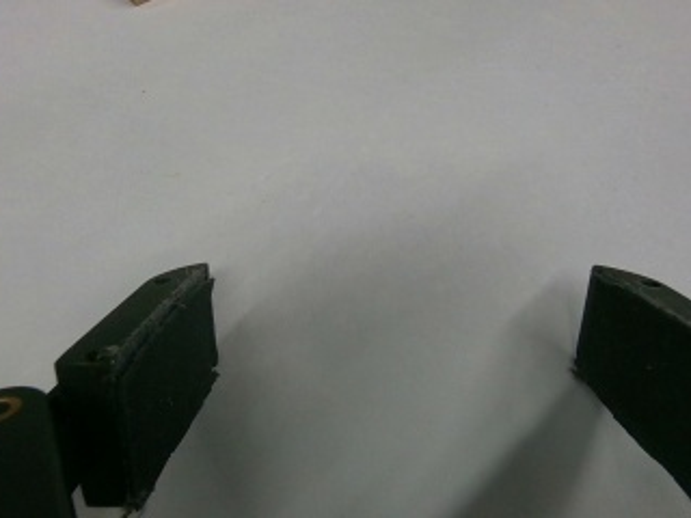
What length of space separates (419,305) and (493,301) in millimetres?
24

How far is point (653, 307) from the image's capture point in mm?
72

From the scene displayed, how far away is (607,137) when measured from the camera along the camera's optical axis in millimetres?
137

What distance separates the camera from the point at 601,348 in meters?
0.084

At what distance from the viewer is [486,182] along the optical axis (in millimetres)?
131

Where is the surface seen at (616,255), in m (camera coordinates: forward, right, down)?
(0.103, 0.061, -0.001)

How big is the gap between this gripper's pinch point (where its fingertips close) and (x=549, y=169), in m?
0.060

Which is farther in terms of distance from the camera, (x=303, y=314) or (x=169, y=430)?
(x=303, y=314)

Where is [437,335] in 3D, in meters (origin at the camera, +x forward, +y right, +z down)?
(0.096, 0.019, 0.016)

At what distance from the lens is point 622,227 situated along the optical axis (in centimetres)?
11.9

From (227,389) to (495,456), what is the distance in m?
0.052

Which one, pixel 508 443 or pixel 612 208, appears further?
pixel 612 208

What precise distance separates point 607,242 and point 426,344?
5.0 cm

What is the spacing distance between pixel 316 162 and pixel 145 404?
0.075 metres

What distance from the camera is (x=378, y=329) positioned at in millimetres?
97

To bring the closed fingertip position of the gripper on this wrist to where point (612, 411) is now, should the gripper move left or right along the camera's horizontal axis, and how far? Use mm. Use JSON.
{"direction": "right", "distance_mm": 35}

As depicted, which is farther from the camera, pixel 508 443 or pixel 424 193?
pixel 424 193

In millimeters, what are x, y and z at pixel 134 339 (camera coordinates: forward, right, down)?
(67, -30, 11)

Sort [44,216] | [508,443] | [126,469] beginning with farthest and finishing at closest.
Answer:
1. [44,216]
2. [508,443]
3. [126,469]

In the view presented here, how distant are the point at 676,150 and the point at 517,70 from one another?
53mm

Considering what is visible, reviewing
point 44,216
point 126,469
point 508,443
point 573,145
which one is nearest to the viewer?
point 126,469

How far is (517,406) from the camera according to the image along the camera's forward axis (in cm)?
9.1

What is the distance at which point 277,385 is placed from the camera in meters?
0.092

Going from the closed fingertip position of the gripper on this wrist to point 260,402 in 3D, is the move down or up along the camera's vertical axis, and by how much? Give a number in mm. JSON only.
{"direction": "down", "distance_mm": 20}

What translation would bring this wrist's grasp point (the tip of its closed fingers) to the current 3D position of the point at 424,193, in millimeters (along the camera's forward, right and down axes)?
(16, 9, -26)

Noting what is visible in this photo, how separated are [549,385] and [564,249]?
3.4 centimetres

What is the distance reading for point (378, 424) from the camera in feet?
0.288
